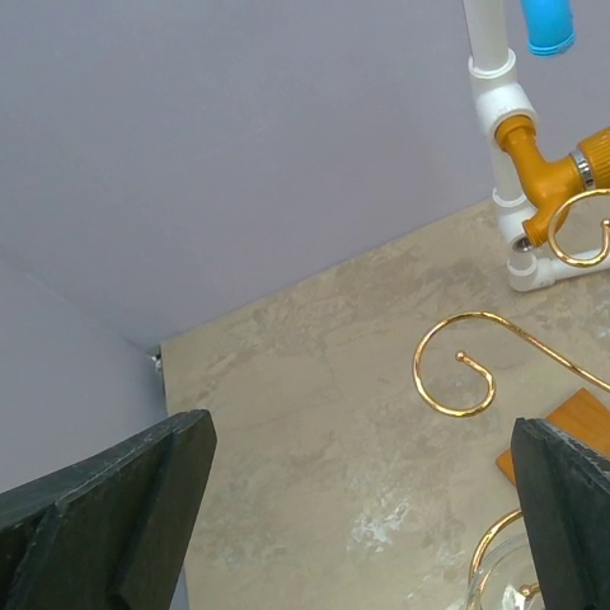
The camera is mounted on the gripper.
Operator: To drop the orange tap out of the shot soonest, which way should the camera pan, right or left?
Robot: Left.
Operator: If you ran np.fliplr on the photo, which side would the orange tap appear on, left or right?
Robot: Left.
